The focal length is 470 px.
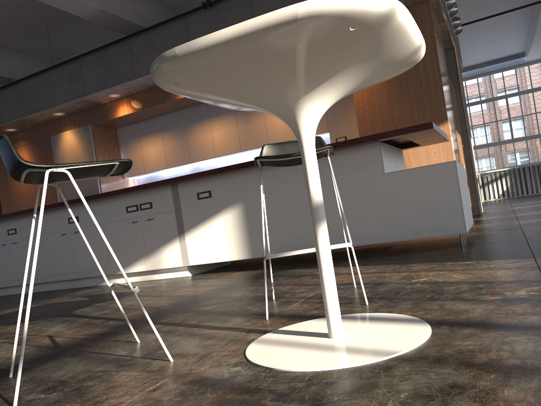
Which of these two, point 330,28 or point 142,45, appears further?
point 142,45

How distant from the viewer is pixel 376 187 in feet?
12.3

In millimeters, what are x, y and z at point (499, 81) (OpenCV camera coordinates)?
(6072, -3836, 13594)

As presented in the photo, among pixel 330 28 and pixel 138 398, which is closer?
pixel 330 28

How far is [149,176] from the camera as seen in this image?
8.34 meters

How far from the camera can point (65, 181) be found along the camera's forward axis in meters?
1.84

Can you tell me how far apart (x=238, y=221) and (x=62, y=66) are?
4.94 m

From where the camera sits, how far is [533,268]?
7.53 feet

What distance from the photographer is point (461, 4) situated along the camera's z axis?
901cm

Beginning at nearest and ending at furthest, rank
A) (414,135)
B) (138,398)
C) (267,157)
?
(138,398), (267,157), (414,135)

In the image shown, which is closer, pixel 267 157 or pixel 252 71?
pixel 252 71

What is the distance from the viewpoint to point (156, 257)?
15.4 ft

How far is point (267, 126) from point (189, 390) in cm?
605

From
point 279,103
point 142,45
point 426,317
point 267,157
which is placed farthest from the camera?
point 142,45

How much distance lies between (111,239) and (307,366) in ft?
13.5

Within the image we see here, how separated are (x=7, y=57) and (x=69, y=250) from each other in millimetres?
4725

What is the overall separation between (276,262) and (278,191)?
0.89 metres

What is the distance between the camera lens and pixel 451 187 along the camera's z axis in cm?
351

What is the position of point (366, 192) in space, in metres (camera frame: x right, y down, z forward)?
(0.62, -0.17, 3.78)

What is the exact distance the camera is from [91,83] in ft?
23.3

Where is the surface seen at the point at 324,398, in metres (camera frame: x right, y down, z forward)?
(0.08, 0.43, 1.09)

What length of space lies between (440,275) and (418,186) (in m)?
1.24

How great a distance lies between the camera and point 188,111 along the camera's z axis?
764 centimetres
